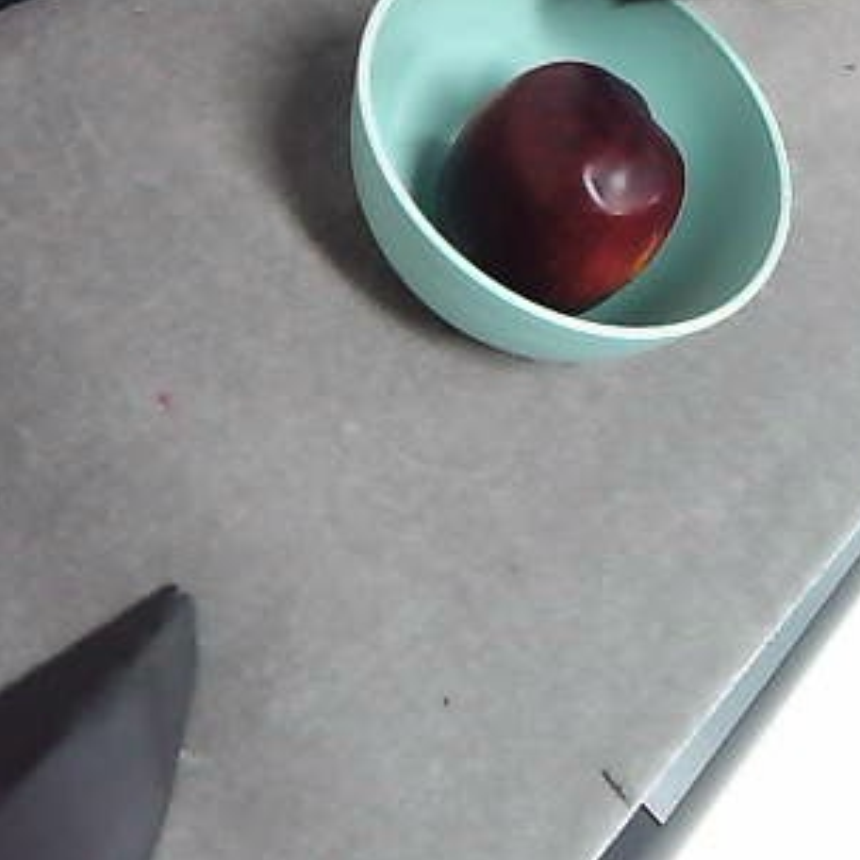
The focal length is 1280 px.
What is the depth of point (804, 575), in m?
0.359
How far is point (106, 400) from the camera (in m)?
0.300
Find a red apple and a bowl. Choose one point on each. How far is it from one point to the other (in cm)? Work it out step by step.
Red apple: at (564, 185), depth ≈ 31.9 cm
Bowl: at (499, 7), depth ≈ 36.3 cm
Gap in the image plane ≈ 5.8 cm
Depth gap = 36.3 - 31.9 = 4.4 cm
Distance = √(gap in the image plane² + depth gap²) = √(5.8² + 4.4²) = 7.3 cm
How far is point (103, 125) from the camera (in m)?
0.332
